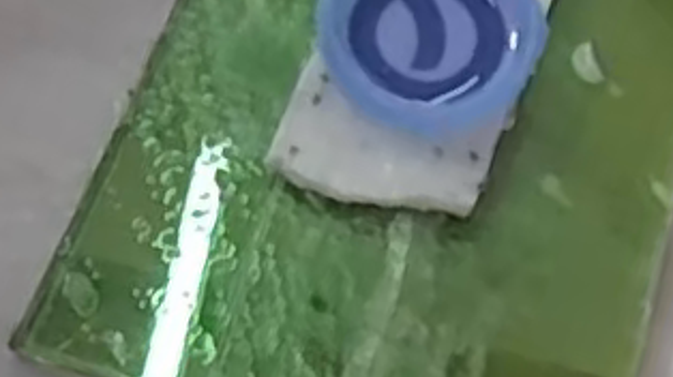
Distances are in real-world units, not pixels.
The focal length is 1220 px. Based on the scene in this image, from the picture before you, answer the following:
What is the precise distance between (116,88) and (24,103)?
0.040ft

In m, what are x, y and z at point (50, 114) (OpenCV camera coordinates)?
(-0.037, -0.010, 0.155)

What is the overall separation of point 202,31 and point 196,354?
42mm

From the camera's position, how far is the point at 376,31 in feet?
0.497

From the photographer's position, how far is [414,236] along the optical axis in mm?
145

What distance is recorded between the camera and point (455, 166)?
146 mm

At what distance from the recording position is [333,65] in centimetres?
14.9

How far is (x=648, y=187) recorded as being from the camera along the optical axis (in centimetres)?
14.9

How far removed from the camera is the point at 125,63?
158 millimetres

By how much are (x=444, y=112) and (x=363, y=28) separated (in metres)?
0.015

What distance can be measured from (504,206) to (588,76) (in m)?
0.020

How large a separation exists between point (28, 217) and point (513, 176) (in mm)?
60

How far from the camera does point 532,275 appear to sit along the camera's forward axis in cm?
14.5

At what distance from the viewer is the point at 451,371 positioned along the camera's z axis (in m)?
0.141

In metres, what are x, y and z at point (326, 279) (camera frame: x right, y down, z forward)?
(-0.001, 0.011, 0.144)

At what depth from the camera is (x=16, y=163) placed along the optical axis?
0.498 feet

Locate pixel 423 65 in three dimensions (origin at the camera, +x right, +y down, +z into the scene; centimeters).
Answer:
(1.1, -1.5, 15.0)
